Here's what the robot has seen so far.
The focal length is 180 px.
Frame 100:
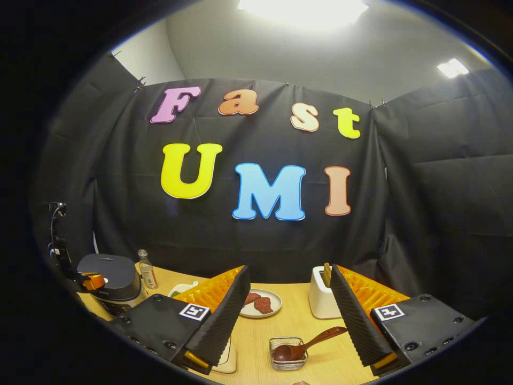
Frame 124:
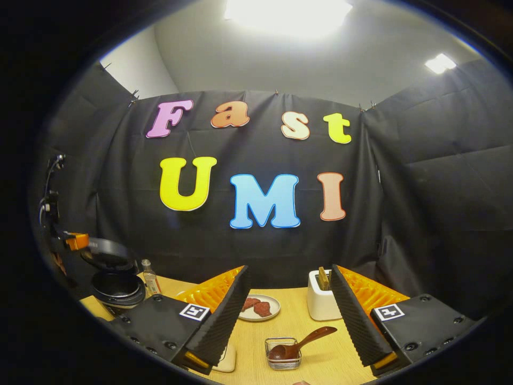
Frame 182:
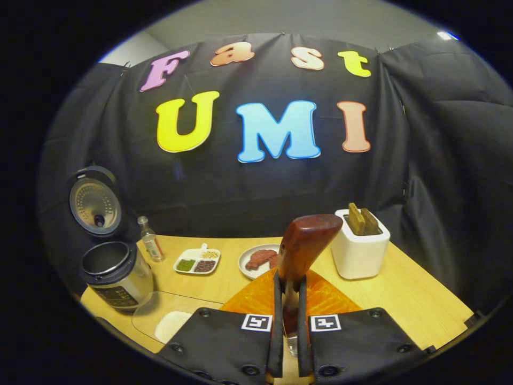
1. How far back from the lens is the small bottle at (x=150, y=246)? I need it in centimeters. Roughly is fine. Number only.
51
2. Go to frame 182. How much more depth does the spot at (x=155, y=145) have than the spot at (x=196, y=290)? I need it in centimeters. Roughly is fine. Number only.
28
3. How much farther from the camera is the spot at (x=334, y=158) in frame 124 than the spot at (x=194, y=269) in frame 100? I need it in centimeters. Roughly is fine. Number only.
17
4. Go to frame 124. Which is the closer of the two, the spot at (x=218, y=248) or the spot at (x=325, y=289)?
spot at (x=325, y=289)
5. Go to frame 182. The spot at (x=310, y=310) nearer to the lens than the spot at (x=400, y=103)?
Yes.
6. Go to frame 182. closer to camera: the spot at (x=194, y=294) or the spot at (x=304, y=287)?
spot at (x=304, y=287)
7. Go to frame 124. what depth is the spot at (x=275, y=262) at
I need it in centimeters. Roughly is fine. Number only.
81
